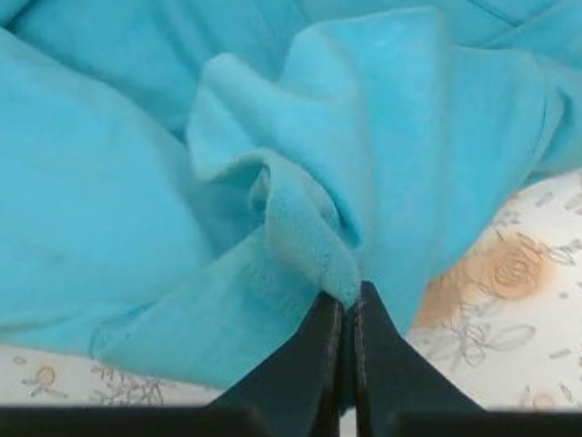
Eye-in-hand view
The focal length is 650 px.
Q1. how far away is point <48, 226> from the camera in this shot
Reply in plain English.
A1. From where the picture was taken, point <48, 226> is about 11.0 in away.

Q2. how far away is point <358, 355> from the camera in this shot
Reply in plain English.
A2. From where the picture was taken, point <358, 355> is about 4.0 in away.

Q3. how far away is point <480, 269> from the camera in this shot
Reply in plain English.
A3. From where the picture was taken, point <480, 269> is about 11.2 in away.

